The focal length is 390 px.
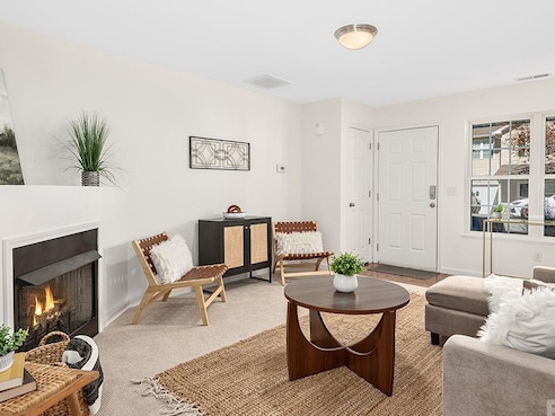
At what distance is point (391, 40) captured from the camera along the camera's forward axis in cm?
317

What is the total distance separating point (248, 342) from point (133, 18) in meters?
2.55

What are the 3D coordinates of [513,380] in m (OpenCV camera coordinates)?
(0.85, 0.62, 1.37)

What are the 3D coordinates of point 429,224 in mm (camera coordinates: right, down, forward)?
(2135, 235, 5332)

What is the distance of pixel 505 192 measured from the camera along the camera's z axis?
477 cm

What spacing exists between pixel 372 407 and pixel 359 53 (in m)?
2.91

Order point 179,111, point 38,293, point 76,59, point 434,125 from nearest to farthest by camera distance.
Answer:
1. point 38,293
2. point 76,59
3. point 179,111
4. point 434,125

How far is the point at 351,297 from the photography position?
95.2 inches

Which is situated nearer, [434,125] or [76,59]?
[76,59]

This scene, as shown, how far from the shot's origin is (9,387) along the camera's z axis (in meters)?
1.51

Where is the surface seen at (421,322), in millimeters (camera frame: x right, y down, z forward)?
(1247, 992, 3317)

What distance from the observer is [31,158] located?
10.3 ft

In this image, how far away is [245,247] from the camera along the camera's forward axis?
446 centimetres

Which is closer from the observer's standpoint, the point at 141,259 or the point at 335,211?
the point at 141,259

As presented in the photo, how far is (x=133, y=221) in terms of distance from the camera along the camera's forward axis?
392 cm

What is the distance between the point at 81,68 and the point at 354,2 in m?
2.40

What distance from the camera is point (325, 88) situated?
15.5 ft

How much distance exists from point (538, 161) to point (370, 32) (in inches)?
120

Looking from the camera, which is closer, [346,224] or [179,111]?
[179,111]

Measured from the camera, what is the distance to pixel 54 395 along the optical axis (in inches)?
61.1

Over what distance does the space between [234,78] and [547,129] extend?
12.3ft

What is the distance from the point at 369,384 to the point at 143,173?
9.45 feet

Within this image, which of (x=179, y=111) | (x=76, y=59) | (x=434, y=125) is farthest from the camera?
(x=434, y=125)
